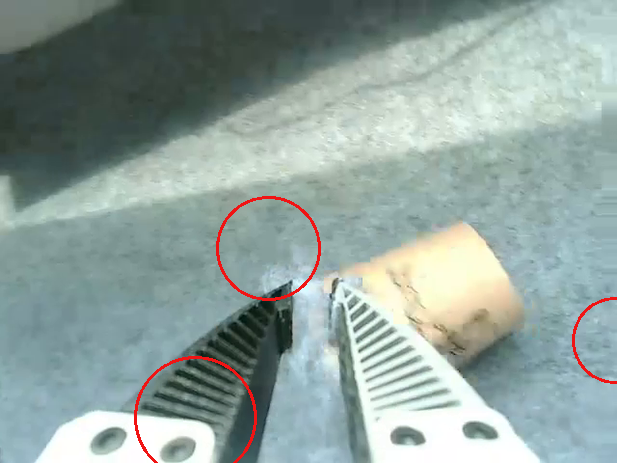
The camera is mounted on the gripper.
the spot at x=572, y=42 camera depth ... 21.4 centimetres
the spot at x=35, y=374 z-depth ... 33.2 centimetres
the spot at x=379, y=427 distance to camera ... 7.7 centimetres
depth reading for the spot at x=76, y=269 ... 32.2 centimetres
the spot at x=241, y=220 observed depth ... 27.6 centimetres
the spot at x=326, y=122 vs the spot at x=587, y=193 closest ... the spot at x=587, y=193
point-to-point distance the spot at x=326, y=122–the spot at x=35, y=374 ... 28.9 centimetres
